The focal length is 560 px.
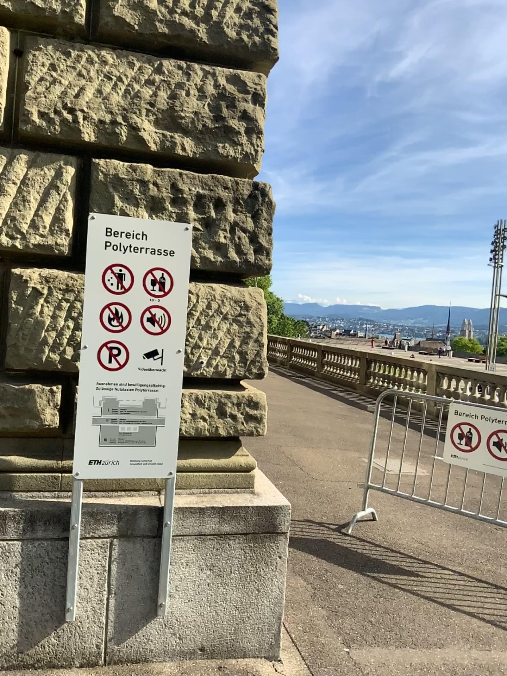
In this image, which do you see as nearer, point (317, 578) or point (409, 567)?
point (317, 578)

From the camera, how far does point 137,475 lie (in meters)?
2.37

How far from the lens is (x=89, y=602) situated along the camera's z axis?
241 centimetres

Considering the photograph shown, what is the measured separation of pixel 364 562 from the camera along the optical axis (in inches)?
149

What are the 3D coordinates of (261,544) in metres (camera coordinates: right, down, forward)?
(0.04, 0.98, 2.60)

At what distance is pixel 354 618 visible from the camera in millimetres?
3053

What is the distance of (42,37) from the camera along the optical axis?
248 centimetres

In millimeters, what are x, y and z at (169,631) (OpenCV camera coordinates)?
(-370, 1333, 2500)

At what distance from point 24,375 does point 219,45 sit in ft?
5.75

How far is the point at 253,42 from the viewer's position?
8.68ft

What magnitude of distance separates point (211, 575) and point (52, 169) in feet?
6.37

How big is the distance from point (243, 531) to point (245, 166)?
5.51 ft

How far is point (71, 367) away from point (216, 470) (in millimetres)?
835

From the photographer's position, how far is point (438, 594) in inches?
135

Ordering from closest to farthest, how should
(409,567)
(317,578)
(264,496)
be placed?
(264,496), (317,578), (409,567)

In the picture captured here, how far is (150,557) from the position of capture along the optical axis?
249 centimetres

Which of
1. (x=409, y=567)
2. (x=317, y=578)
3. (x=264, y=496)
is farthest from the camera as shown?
(x=409, y=567)

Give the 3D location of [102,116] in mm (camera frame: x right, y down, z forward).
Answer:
(-663, -951, 2500)

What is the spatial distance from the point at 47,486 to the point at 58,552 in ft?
0.92

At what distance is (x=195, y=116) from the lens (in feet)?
8.47

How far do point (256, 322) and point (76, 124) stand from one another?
1.22 m
